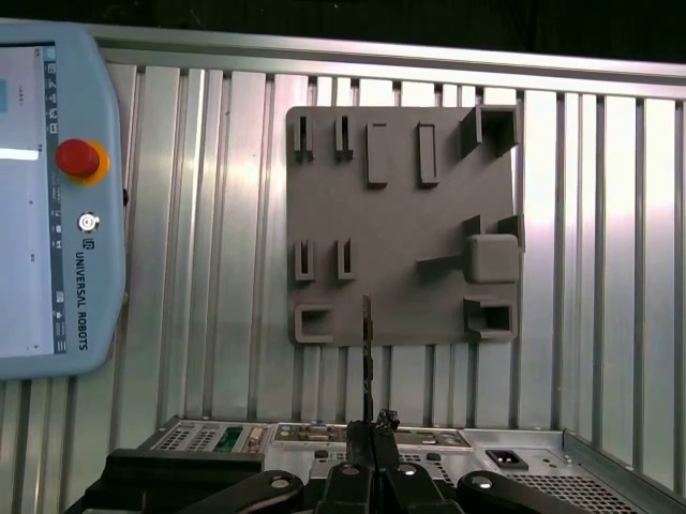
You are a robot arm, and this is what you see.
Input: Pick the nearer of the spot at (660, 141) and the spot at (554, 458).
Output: The spot at (554, 458) is closest.
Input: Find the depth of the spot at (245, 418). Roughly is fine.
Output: Close to 0.37 meters.
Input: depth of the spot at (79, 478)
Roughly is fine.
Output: I'd estimate 0.36 meters.
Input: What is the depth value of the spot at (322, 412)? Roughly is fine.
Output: The spot at (322, 412) sits about 0.38 meters away.
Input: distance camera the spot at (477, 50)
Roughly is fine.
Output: It's about 0.40 meters away.
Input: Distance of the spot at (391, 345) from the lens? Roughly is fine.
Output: Around 0.38 meters.
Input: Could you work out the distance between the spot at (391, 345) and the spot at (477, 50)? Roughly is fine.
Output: Straight line: 0.29 meters.
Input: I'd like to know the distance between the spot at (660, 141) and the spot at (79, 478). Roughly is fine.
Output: Approximately 0.62 meters.
